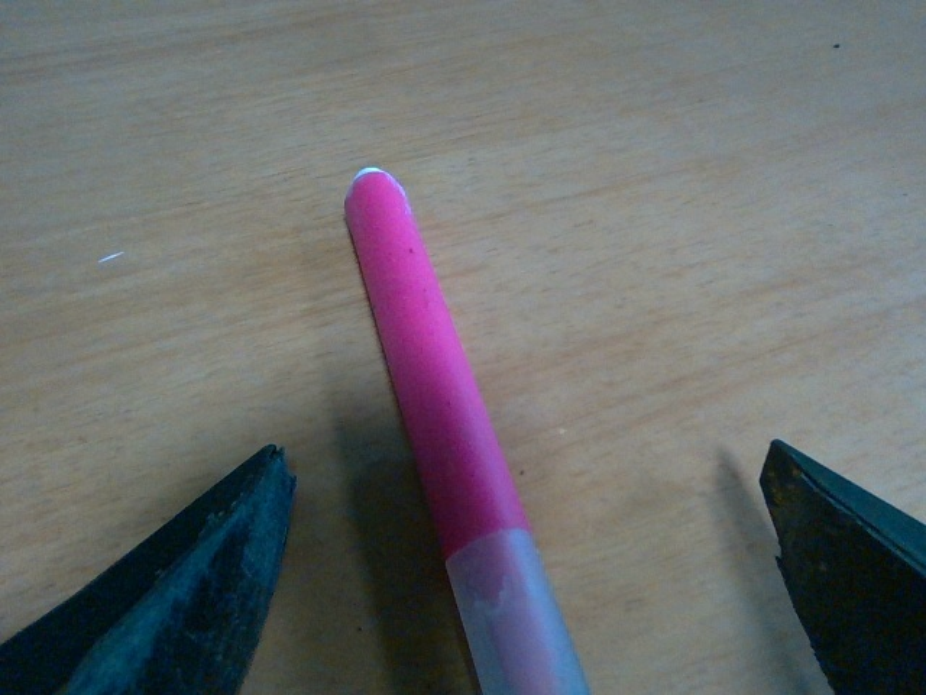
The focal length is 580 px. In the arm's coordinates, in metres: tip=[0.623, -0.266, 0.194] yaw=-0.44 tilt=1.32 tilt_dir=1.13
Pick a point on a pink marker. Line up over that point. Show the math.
Pink marker: pixel (433, 377)
Where the gripper would land: (513, 477)
Offset right in the picture ≈ -0.014 m
Offset up in the picture ≈ 0.019 m
Picture right, in the arm's axes = (cos(yaw), sin(yaw)) = (cos(-0.44), sin(-0.44)) = (0.905, -0.426)
Picture up, in the arm's axes = (-sin(yaw), cos(yaw)) = (0.426, 0.905)
Move = offset right × picture right + offset up × picture up = -0.014 × (0.905, -0.426) + 0.019 × (0.426, 0.905) = (-0.005, 0.023) m
New position = tip + move = (0.623, -0.266) + (-0.005, 0.023) = (0.618, -0.243) m
Length of the move = √((-0.005)² + 0.023²) = 0.024 m
Already lined up (within 0.02 m)? 0.024 ≥ 0.02, so no
